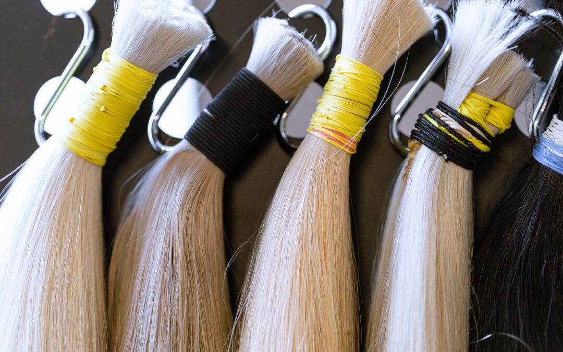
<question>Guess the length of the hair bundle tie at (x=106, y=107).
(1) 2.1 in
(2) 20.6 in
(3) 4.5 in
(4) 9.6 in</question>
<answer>1</answer>
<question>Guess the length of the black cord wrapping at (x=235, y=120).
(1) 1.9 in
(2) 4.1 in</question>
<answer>1</answer>
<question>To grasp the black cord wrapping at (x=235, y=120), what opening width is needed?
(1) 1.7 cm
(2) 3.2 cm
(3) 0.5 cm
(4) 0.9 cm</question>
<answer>2</answer>
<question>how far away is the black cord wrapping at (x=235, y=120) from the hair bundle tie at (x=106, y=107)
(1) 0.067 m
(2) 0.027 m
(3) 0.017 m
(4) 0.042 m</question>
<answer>1</answer>
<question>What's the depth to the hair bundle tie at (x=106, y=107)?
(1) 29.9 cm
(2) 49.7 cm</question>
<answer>1</answer>
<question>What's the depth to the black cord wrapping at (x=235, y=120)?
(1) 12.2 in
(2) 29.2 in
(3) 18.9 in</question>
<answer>1</answer>
